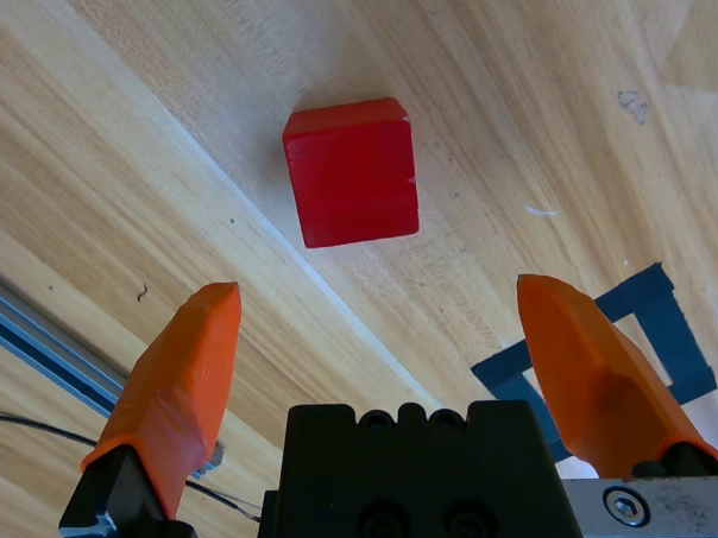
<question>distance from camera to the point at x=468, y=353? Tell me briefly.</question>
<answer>Estimated at 242 millimeters.</answer>
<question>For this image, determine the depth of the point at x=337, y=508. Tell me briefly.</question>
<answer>64 millimeters from the camera.</answer>
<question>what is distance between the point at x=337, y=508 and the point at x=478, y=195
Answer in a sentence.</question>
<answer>I'd say 160 millimeters.</answer>
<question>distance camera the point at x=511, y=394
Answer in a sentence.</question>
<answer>I'd say 257 millimeters.</answer>
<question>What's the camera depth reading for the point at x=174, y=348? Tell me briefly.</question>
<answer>About 102 millimeters from the camera.</answer>
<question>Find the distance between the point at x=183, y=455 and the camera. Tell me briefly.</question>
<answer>Maybe 94 millimeters.</answer>
